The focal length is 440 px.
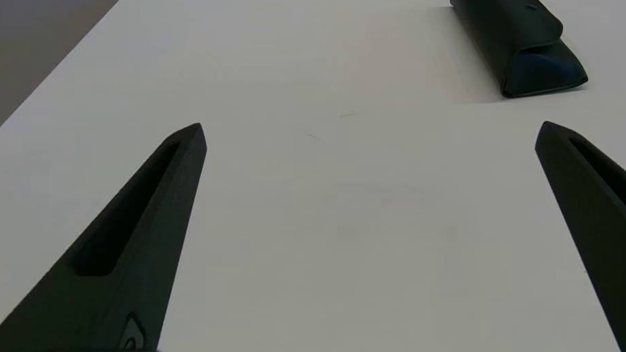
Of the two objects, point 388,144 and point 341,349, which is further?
point 388,144

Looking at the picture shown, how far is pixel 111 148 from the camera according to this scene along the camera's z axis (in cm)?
33.3

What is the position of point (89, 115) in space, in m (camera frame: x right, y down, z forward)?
(-0.181, -0.049, 0.369)

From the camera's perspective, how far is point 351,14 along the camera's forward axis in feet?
1.526

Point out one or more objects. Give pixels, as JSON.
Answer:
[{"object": "glasses case", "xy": [516, 40]}]

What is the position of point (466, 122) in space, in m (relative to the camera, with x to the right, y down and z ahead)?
(0.112, -0.039, 0.312)

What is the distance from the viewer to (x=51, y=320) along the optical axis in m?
0.069

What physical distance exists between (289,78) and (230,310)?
218mm

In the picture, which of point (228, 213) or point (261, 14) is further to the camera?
point (261, 14)

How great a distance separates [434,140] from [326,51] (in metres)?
0.158

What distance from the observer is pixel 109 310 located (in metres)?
0.071

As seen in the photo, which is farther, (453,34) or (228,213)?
(453,34)

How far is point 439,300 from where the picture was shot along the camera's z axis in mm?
215

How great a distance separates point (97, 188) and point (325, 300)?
0.581ft

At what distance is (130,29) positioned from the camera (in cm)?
49.0

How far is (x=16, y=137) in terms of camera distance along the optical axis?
356mm

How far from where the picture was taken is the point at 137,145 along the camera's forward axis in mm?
334

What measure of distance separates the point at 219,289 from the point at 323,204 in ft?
0.254
